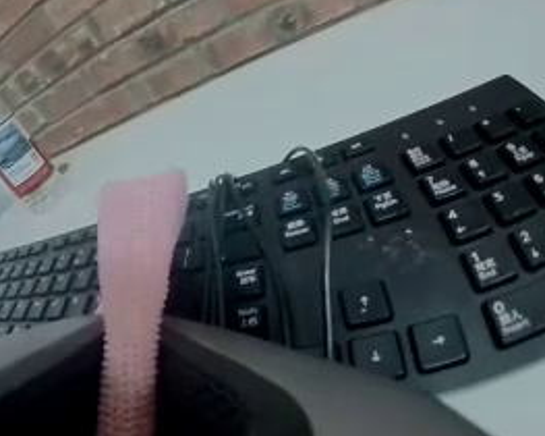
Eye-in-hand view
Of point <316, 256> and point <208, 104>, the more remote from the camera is point <208, 104>.
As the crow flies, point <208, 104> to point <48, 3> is 29.9 cm.
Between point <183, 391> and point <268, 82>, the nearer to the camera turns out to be point <183, 391>.
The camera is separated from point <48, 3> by 30.9 cm.
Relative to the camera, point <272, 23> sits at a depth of 39.1 cm.
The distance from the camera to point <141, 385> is 8.1 cm.
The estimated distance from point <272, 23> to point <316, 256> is 37.3 cm.
